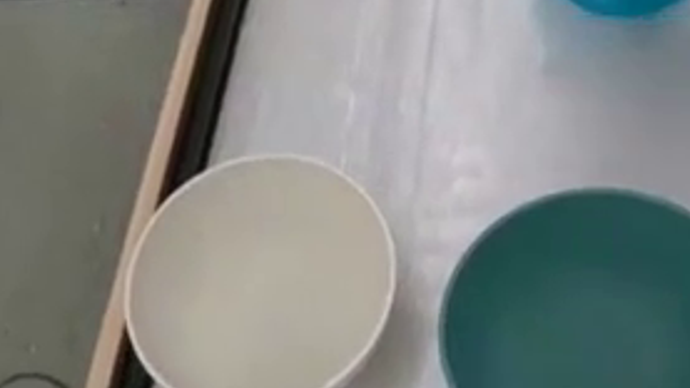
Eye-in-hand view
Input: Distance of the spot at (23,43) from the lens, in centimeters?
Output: About 195.1 centimeters.
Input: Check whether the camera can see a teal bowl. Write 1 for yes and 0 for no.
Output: 1
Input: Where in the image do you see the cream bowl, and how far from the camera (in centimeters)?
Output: (262,284), 48.9 centimeters
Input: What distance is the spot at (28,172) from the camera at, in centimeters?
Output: 176.3 centimeters or so.
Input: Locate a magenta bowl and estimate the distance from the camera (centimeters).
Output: I can't answer that: there isn't a magenta bowl in the photo.
